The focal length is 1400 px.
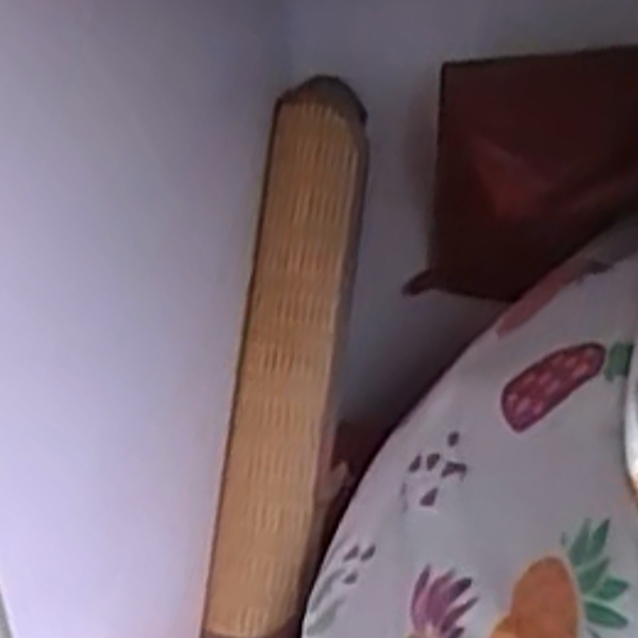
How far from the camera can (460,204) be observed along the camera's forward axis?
1.198m

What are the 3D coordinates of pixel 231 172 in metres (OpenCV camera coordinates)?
(-0.076, -0.126, 1.219)

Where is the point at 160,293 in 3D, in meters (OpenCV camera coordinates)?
(-0.141, -0.023, 1.243)

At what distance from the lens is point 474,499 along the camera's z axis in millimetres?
937

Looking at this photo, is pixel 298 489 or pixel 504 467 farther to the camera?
pixel 298 489

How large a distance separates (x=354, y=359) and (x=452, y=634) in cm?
55.1

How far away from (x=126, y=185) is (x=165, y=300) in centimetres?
11.6

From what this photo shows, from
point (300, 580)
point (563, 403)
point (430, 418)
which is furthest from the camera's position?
point (300, 580)

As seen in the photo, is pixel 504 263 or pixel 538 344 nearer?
pixel 538 344

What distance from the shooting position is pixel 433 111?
47.51 inches

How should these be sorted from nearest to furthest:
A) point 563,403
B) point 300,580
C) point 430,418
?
point 563,403 < point 430,418 < point 300,580

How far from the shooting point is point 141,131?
4.135 ft

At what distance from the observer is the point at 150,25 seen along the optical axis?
4.063 ft

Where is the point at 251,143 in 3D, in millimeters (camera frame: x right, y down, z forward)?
(-58, -150, 1208)

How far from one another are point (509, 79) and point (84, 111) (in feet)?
1.365

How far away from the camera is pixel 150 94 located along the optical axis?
4.098 ft

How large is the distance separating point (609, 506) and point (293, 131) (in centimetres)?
52.9

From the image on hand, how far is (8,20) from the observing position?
125.8 centimetres

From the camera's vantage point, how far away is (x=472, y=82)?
1.117m

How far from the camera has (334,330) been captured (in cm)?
117.6

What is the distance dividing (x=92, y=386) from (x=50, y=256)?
126 mm

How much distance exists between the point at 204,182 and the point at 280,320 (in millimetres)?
157

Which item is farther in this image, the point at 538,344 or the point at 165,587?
the point at 165,587
